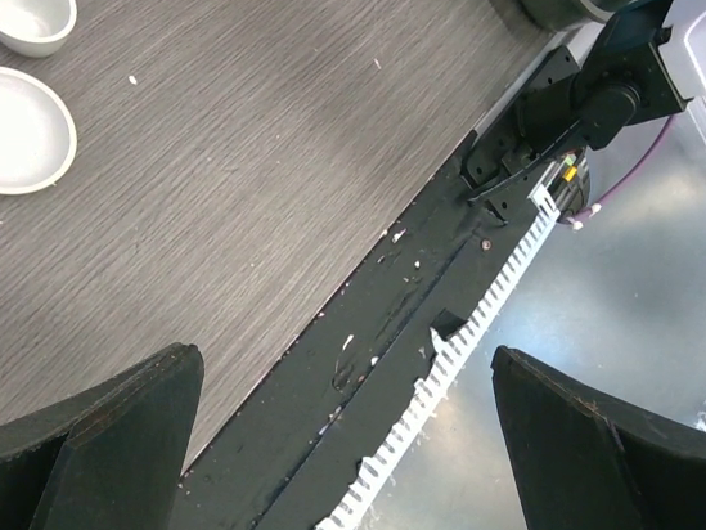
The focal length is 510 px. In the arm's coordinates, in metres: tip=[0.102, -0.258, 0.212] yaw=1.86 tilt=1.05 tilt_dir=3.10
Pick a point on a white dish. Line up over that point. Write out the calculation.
White dish: pixel (9, 127)
Where the gripper would land: (195, 345)
Error right in the picture ~ -0.103 m
Error up in the picture ~ 0.115 m
Picture right, in the arm's axes = (cos(yaw), sin(yaw)) = (cos(1.86), sin(1.86)) = (-0.285, 0.958)
Picture up, in the arm's axes = (-sin(yaw), cos(yaw)) = (-0.958, -0.285)
Move = error right * picture right + error up * picture up = -0.103 * (-0.285, 0.958) + 0.115 * (-0.958, -0.285) = (-0.081, -0.131) m
New position = tip + move = (0.102, -0.258) + (-0.081, -0.131) = (0.021, -0.389) m
Length of the move = sqrt((-0.081)**2 + (-0.131)**2) = 0.154 m
Already lined up (within 0.02 m)? 0.154 >= 0.02, so no
